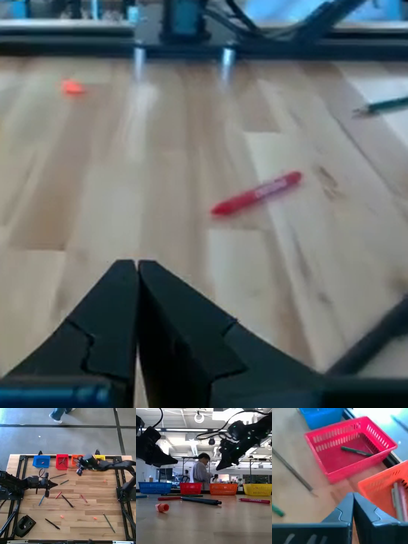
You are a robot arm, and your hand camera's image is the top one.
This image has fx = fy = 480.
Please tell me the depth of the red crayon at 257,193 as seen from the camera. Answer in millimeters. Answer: It's roughly 358 millimeters from the lens.
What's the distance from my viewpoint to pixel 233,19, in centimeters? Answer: It's 60.1 centimeters away.
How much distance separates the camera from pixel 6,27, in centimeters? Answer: 63.3 centimeters or so.
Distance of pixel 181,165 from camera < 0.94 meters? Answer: Yes.
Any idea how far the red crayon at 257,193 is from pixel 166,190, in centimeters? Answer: Straight line: 6.4 centimeters.
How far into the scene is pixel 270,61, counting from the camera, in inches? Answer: Maybe 23.7 inches.
